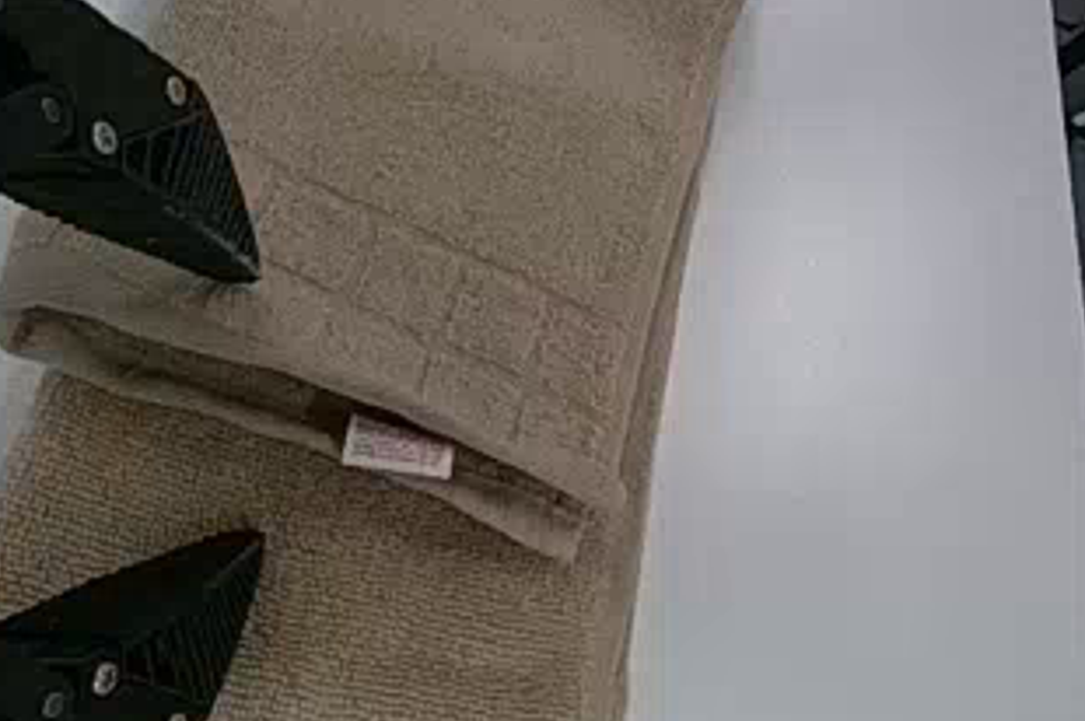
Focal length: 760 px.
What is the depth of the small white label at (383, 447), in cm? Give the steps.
True span ≈ 2.8 cm
Edges: (345, 438), (453, 465)
Span in the image = √((453 − 345)² + (465 − 438)²) = 111 px
Depth = focal length × true span ÷ span in the image = 760 × 2.8 ÷ 111 = 19.2 cm
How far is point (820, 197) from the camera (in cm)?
30.5
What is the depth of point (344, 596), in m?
0.192
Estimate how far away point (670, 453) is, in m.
0.247
